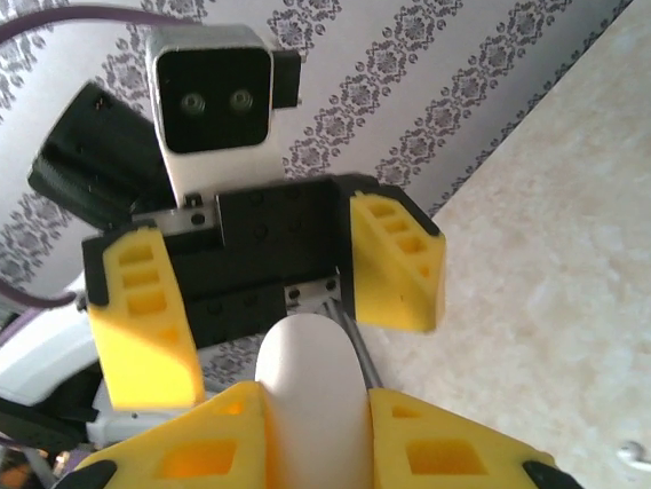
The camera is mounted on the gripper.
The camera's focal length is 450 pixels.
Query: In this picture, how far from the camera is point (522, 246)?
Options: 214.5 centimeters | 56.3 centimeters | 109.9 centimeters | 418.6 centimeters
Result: 56.3 centimeters
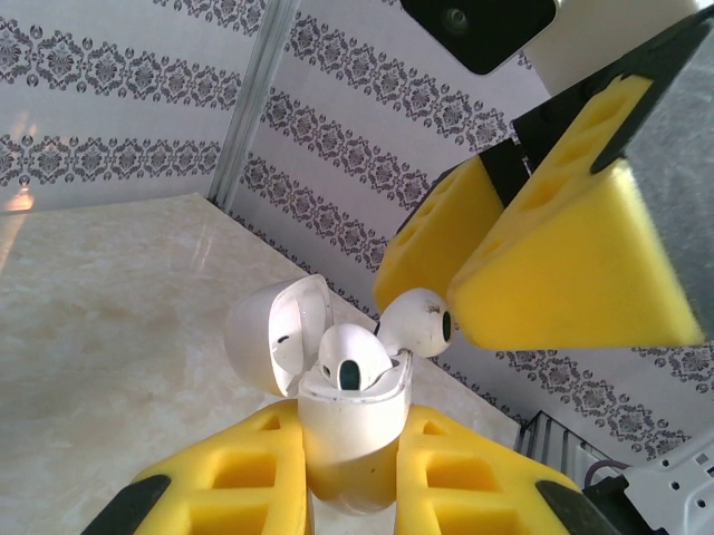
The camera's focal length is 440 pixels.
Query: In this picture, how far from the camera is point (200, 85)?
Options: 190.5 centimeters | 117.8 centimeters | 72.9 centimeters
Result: 72.9 centimeters
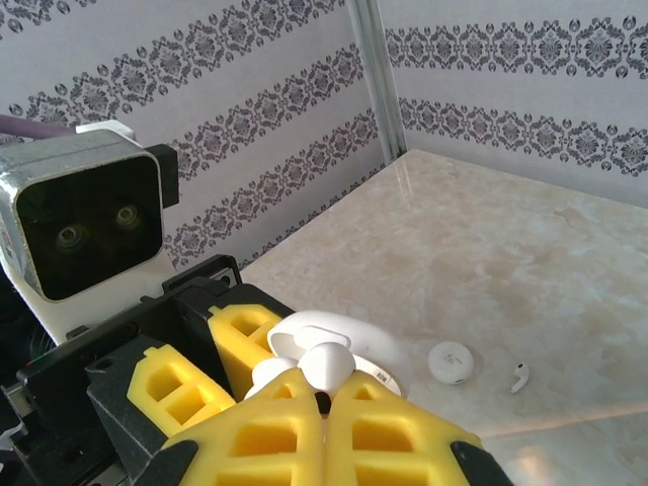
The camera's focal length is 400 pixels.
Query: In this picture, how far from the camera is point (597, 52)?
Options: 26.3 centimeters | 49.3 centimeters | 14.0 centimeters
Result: 49.3 centimeters
